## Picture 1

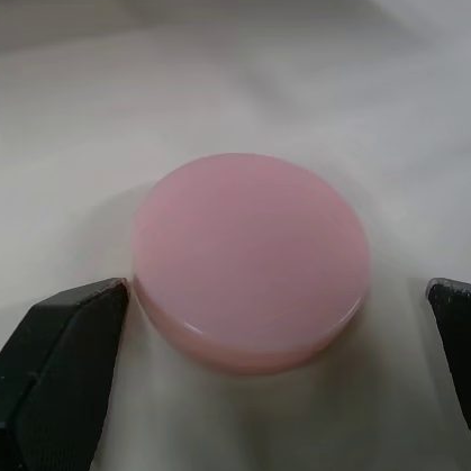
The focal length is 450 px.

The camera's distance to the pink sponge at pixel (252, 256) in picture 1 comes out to 3.7 in.
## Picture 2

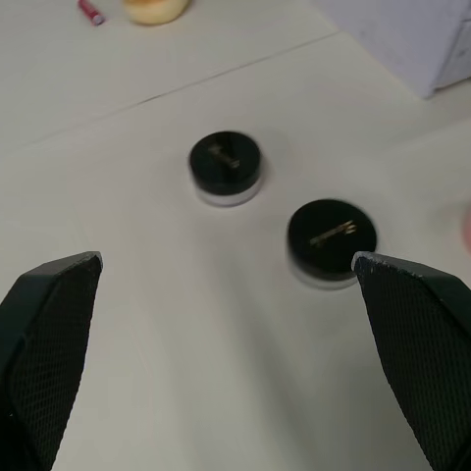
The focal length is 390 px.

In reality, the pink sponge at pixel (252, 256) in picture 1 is 2.0 in wide.
